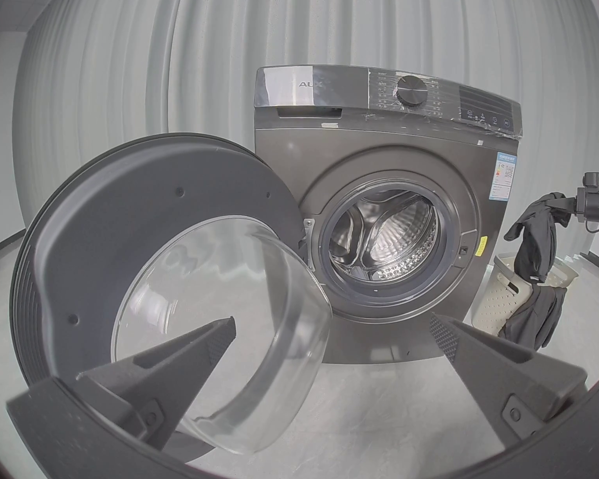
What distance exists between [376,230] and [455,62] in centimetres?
89.3

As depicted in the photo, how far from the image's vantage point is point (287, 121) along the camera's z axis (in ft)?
1.127

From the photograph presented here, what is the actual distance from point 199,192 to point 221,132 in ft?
2.801

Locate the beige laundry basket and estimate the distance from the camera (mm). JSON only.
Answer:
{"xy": [504, 293], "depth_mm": 494}

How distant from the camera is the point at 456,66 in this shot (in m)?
0.549

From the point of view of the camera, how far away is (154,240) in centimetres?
15.1

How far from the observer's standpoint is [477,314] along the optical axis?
0.653 m

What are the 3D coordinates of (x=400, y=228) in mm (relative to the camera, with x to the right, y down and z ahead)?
(379, -36, 708)

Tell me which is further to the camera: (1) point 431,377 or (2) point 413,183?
(1) point 431,377

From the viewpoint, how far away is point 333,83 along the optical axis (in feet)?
0.974

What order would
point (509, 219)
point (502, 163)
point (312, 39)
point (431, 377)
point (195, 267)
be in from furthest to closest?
point (509, 219)
point (312, 39)
point (431, 377)
point (502, 163)
point (195, 267)

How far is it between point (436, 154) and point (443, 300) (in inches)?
15.47

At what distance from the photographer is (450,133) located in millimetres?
293

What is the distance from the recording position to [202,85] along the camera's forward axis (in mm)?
743

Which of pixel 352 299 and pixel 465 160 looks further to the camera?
pixel 352 299

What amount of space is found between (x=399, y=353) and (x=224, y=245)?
0.660 metres

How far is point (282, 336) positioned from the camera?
0.376 metres

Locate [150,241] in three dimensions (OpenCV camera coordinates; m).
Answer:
(-0.121, 0.004, 0.147)
